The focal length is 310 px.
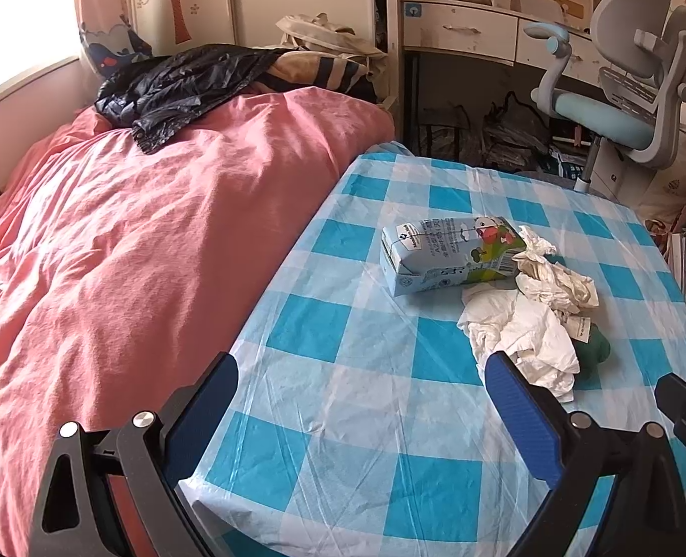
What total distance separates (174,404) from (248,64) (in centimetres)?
72.1

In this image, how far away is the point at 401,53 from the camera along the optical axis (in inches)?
32.99

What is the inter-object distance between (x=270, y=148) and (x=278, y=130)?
0.08 m

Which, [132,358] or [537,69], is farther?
[537,69]

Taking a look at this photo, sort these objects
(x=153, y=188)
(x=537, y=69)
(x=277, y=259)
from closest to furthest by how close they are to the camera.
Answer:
(x=277, y=259)
(x=153, y=188)
(x=537, y=69)

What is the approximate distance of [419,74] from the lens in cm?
130.1

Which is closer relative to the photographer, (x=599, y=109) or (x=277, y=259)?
(x=277, y=259)

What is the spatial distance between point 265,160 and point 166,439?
360mm

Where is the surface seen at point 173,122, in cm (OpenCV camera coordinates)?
(-31.6, -28.1, 45.0)

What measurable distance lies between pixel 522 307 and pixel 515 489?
14.4 centimetres

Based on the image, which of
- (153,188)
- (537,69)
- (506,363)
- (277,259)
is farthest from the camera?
(537,69)

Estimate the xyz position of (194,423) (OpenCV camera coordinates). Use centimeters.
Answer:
(-4.4, 4.3, 7.6)

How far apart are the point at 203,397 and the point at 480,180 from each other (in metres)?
0.43

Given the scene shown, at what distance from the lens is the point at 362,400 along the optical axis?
0.19 m

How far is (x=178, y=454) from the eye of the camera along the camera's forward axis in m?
0.07

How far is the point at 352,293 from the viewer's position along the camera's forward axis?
0.26 m

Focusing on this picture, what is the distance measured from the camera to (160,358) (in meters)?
0.20

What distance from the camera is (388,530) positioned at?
0.417 ft

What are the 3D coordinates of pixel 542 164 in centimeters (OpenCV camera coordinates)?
(96.7, -55.4, 120.0)

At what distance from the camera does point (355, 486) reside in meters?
0.15

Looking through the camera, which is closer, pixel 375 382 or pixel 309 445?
pixel 309 445

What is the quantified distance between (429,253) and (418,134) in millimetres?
1232

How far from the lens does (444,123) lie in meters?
1.26
